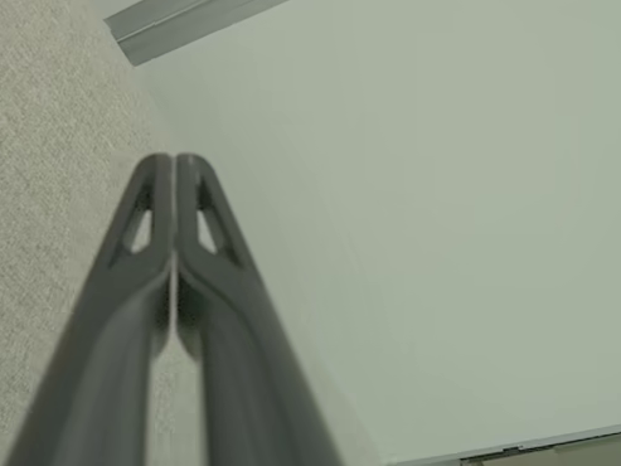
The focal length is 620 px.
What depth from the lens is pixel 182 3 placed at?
26.93 inches

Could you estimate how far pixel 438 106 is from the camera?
0.806 m

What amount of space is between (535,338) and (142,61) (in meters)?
0.755

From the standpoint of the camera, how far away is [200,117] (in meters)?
0.787

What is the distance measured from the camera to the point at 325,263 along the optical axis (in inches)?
38.20

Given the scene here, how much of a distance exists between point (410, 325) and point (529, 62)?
1.513ft

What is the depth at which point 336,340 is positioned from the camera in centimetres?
108.1

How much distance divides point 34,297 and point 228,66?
0.561 m

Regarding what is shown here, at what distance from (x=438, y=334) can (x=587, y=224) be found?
0.277 meters

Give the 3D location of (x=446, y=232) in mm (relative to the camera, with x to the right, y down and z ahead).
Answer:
(185, -6, 944)

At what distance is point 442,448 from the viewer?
1291mm

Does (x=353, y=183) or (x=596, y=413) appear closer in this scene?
(x=353, y=183)

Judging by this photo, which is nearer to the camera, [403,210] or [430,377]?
[403,210]

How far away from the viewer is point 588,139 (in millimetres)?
859

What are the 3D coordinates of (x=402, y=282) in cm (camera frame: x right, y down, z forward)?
(13.2, 6.9, 100.3)

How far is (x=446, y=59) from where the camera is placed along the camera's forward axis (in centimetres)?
76.4

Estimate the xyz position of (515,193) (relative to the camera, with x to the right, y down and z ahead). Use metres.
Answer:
(0.266, -0.058, 0.907)

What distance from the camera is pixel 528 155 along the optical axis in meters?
0.867

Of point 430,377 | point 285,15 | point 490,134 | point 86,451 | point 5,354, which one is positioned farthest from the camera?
point 430,377

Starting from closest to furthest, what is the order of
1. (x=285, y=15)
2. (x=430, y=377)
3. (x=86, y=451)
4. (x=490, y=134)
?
(x=86, y=451), (x=285, y=15), (x=490, y=134), (x=430, y=377)

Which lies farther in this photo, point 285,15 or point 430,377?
point 430,377

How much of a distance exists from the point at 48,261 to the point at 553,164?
76.5 centimetres
